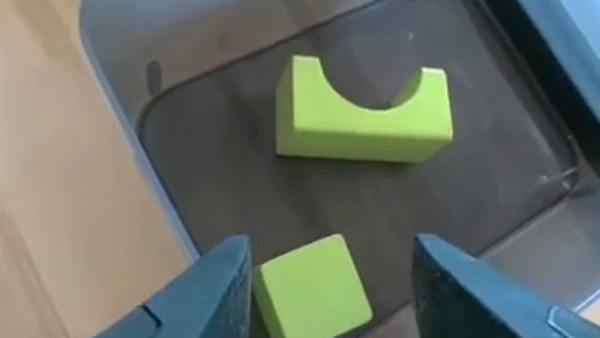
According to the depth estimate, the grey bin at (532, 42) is 10 inches from the camera.
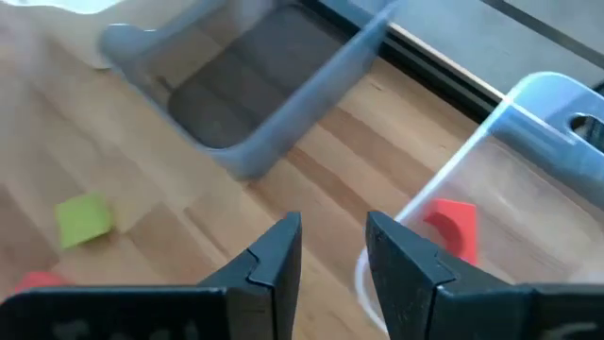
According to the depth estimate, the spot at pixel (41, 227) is 10 inches from the camera.
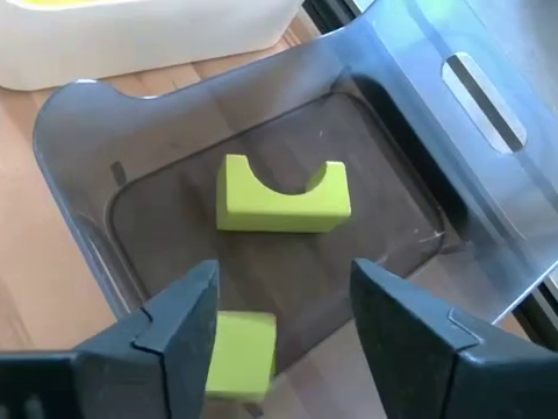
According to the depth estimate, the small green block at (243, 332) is 6 inches from the camera.
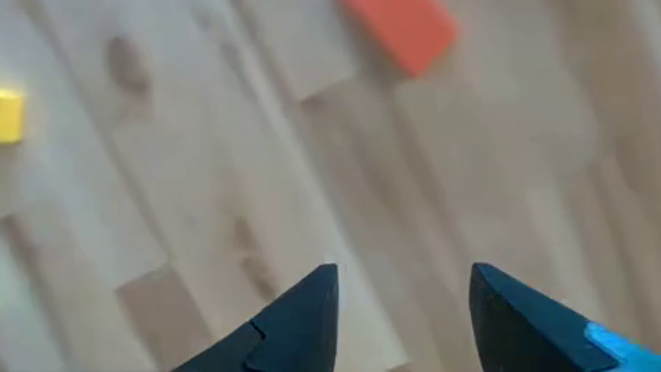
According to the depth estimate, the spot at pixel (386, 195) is 9 inches from the camera.
